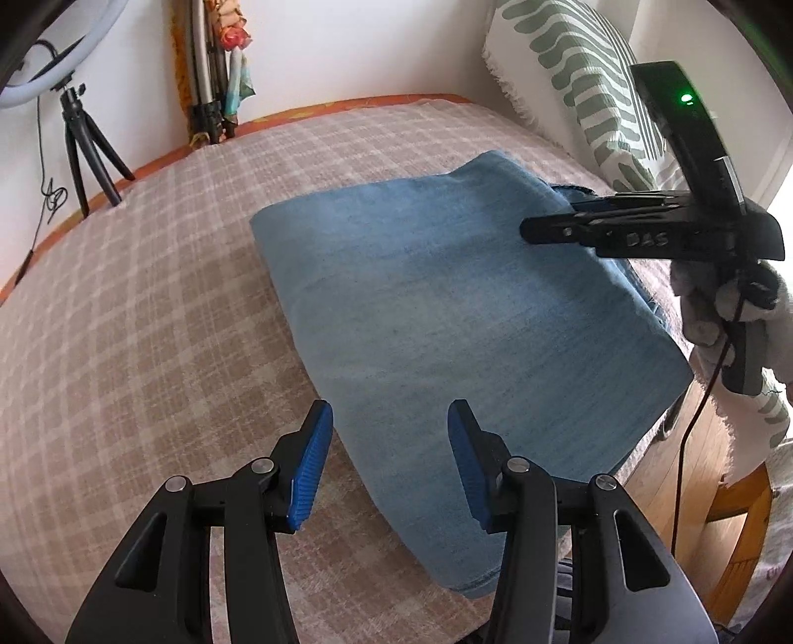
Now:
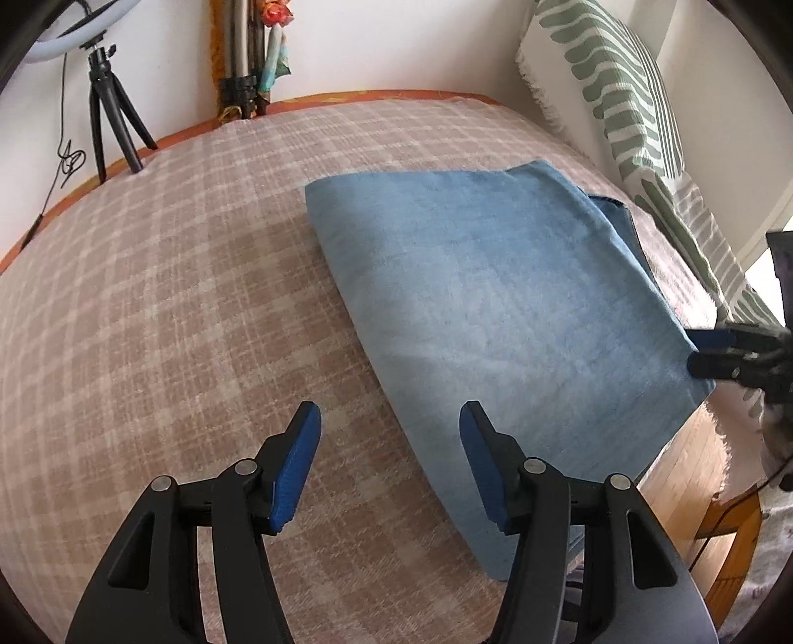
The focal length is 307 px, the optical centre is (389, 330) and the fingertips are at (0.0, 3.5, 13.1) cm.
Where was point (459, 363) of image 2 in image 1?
[386, 381]
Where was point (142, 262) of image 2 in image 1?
[123, 293]
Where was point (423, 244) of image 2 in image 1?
[352, 264]
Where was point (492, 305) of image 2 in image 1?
[424, 319]
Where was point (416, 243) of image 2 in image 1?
[345, 264]
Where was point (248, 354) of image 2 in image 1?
[214, 375]
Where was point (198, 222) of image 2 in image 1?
[171, 251]
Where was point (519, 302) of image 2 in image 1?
[454, 313]
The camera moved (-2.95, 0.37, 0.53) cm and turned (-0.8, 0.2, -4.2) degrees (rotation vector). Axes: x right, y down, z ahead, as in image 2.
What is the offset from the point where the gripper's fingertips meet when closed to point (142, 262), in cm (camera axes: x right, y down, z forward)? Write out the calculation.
In image 1: (123, 293)
Lens distortion: too large to triangulate
Depth by eye ≈ 17.9 cm
Right of the camera ≈ -19.6 cm
Down from the camera ≈ -5.4 cm
Offset = (right, down, depth) − fingertips = (-19.6, -5.4, 17.9) − (0.0, 3.5, 13.1) = (-19.6, -8.9, 4.8) cm
Between the fingers? no
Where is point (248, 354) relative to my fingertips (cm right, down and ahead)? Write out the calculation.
In image 1: (214, 375)
Lens distortion: too large to triangulate
Depth by eye ≈ 15.7 cm
Right of the camera ≈ -7.8 cm
Down from the camera ≈ 1.3 cm
Offset = (right, down, depth) − fingertips = (-7.8, 1.3, 15.7) − (0.0, 3.5, 13.1) = (-7.8, -2.2, 2.6) cm
Between the fingers? no
